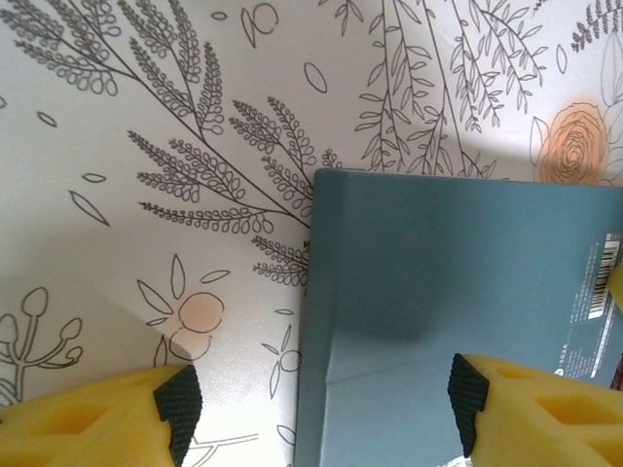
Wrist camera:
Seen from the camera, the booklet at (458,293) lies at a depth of 105 mm.
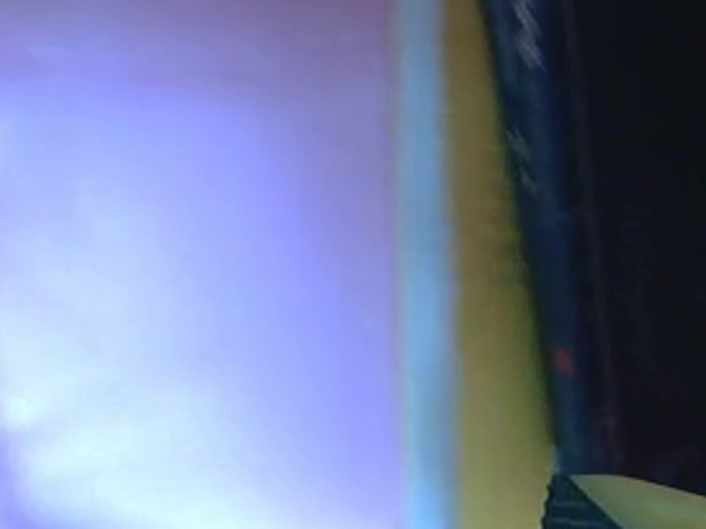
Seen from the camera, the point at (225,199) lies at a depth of 240 mm.
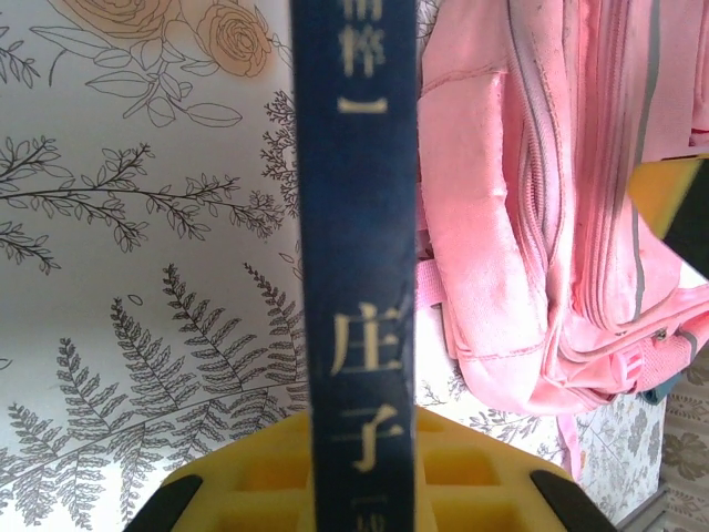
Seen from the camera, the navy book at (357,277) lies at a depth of 46 mm.
